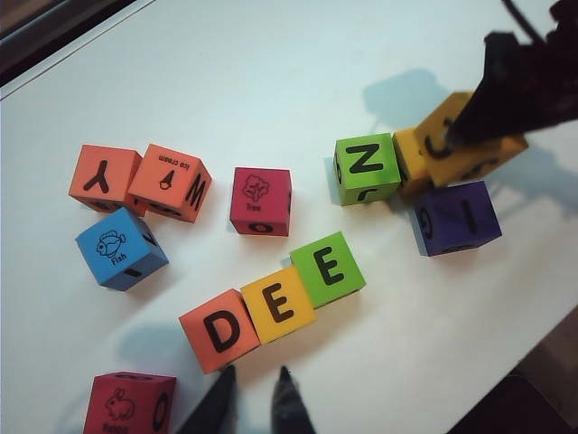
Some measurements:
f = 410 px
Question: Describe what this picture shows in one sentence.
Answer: Colourful alphabet blocks are scattered on a white surface, with three lined up to show D, E and E, while a dark gripper-like object reaches toward a yellow block at the right.

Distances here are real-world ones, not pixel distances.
Question: Find the distance between pixel <135, 314> and pixel <437, 224>. A rough figure will do. Reply in plain English.
Answer: Measured point to point, pixel <135, 314> and pixel <437, 224> are 29 centimetres apart.

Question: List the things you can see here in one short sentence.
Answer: There are colourful letter blocks, a white table, a dark gripper at the bottom edge and another dark gripper-like object at the upper right.

Question: So how far away from us is the yellow cube at pixel <408, 153> in this picture? A rough figure will do. Reply in plain English.
Answer: The estimated depth of the yellow cube at pixel <408, 153> from the camera is 37 centimetres.

Question: How far apart, point to point, are the yellow cube at pixel <408, 153> and pixel <44, 88>? A rough figure will do. Reply in plain English.
Answer: The segment joining the yellow cube at pixel <408, 153> and pixel <44, 88> has a length of 40 centimetres.

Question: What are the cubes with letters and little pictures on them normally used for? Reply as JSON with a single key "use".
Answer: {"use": "playing, stacking and learning letters and words"}

